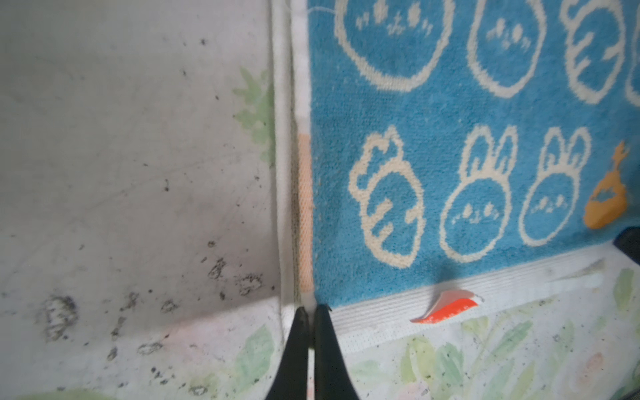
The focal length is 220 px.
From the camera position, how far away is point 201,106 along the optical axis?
0.273 ft

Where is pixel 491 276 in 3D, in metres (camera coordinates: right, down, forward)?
(0.109, 0.047, 0.136)

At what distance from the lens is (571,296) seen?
0.596 ft

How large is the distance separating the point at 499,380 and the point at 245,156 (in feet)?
0.822

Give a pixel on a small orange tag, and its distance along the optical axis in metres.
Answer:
[447,307], 0.120 metres

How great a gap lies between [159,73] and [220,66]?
0.067 feet

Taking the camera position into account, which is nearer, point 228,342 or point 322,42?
point 322,42

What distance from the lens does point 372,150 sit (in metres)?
0.097

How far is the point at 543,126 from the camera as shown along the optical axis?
0.391 feet

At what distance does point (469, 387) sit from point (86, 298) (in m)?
0.245

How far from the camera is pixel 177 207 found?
8.8cm

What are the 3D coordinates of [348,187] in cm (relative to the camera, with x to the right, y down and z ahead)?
(1.6, -0.2, 9.8)

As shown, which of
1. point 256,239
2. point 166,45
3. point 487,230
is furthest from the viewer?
point 487,230

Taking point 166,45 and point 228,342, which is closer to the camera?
point 166,45

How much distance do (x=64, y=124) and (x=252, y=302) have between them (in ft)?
0.306

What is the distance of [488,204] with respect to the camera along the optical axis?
0.394 ft

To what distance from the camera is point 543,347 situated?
187 mm

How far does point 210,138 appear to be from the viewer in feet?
0.284
